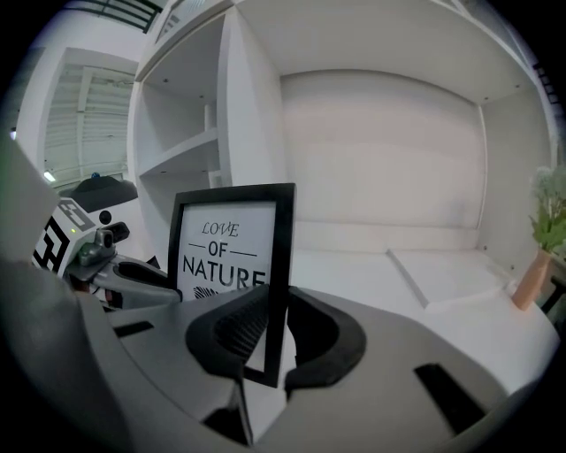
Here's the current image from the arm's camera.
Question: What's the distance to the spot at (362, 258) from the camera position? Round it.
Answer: 12 in.

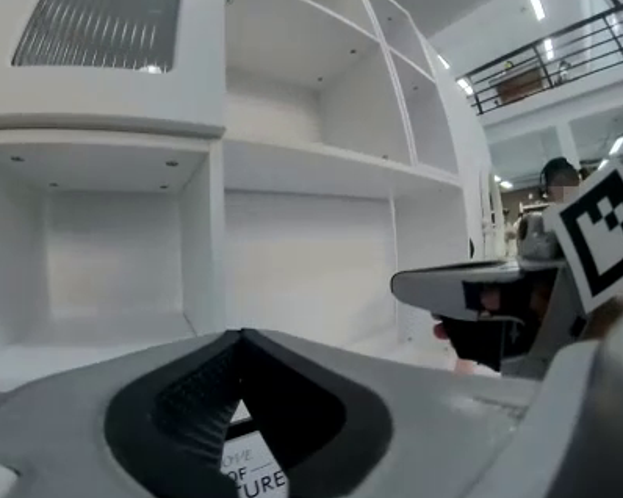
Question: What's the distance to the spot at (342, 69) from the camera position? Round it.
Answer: 21 in.

